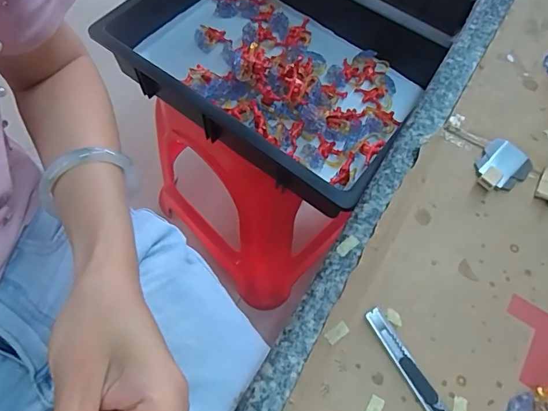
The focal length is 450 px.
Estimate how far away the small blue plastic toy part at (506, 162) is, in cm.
34.1
